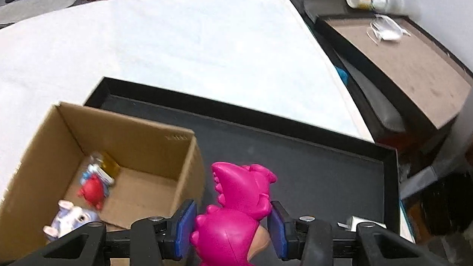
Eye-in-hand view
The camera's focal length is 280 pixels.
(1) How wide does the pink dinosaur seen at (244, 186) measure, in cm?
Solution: Best guess: 2.6 centimetres.
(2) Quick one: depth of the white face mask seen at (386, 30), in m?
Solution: I'd estimate 0.594 metres.
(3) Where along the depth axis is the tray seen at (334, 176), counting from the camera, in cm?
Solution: The tray seen at (334, 176) sits about 33.4 centimetres away.
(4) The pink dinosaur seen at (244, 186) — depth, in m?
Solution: Maybe 0.125 metres.
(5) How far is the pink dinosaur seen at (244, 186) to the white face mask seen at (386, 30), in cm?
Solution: The distance is about 67.5 centimetres.
